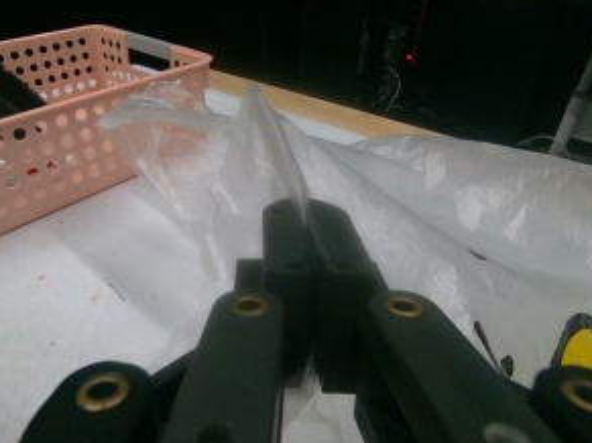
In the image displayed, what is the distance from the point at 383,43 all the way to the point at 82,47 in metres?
1.573

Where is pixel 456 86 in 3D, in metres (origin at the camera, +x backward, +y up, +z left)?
(-1.798, 0.536, -0.634)

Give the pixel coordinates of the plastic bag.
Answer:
[487, 214]

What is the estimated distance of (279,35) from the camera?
1.417 m

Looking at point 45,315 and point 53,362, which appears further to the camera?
point 45,315

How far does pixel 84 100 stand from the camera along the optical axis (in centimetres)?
30.5

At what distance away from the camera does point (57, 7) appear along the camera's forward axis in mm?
1166

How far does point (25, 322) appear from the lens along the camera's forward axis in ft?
0.789

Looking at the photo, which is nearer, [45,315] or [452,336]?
[452,336]

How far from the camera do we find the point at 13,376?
0.211 meters

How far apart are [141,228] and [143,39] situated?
0.232 metres

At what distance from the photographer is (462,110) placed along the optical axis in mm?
1808

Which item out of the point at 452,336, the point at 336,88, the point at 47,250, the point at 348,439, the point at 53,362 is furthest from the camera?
the point at 336,88

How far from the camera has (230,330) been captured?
0.066m

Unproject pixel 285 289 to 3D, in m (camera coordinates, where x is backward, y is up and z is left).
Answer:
(-0.081, -0.012, 0.002)

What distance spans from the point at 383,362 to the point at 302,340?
2.0cm

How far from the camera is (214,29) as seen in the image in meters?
1.471

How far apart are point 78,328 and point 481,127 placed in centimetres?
178.9
